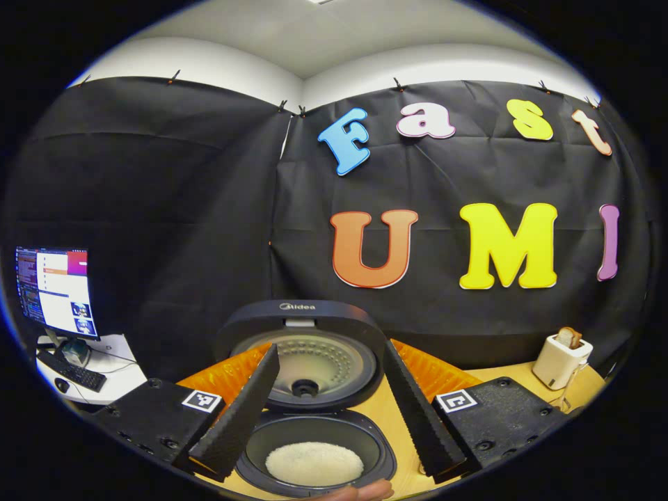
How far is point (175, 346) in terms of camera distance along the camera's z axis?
0.62 meters

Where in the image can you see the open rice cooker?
(314,456)

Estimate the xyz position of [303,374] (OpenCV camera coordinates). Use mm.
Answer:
(-40, 183, 248)

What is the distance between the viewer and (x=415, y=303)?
0.65 metres

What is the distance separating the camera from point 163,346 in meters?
0.59

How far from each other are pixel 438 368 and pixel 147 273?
877mm

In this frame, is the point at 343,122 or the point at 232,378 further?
the point at 343,122

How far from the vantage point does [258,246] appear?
35.24 inches

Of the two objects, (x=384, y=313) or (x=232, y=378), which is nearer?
(x=232, y=378)

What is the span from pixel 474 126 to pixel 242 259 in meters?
1.07

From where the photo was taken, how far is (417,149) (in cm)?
69.9

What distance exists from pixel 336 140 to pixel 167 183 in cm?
73.8

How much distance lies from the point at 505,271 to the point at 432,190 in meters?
0.38

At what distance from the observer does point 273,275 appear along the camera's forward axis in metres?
0.92

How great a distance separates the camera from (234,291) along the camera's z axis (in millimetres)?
801

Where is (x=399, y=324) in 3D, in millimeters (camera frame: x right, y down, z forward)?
(212, 272, 660)

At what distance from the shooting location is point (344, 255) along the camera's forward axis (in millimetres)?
791

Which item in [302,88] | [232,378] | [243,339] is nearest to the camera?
[232,378]
